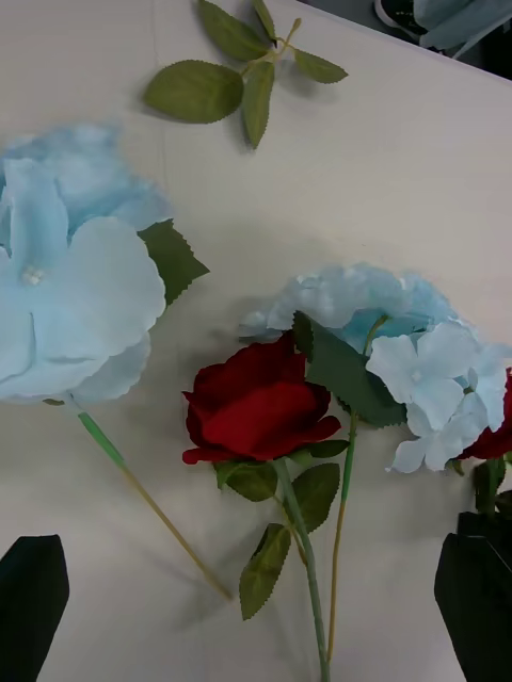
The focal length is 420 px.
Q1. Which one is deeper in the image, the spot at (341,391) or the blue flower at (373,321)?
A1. The blue flower at (373,321)

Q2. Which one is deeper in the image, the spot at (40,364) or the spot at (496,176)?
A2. The spot at (496,176)

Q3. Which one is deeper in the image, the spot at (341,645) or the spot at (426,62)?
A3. The spot at (426,62)

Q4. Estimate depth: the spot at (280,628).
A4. ~28.1 cm

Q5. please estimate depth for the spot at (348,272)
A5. ~25.4 cm

